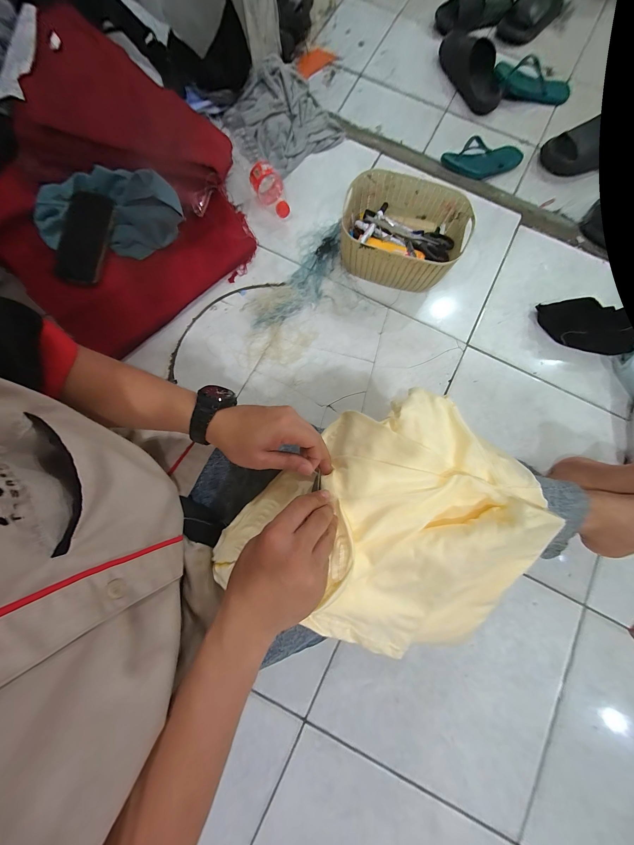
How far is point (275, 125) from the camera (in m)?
0.636
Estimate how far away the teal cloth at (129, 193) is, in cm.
48.2
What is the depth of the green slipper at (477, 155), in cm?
74.8
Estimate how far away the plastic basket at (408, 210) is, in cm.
59.1
